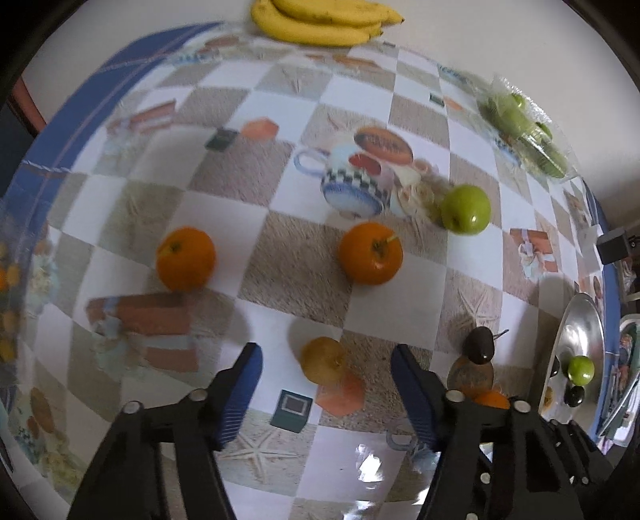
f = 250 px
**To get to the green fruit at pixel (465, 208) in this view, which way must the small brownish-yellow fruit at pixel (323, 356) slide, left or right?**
right

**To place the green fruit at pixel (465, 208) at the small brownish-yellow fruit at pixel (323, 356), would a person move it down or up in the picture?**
down

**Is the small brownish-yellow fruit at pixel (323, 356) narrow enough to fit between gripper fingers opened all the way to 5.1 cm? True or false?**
true

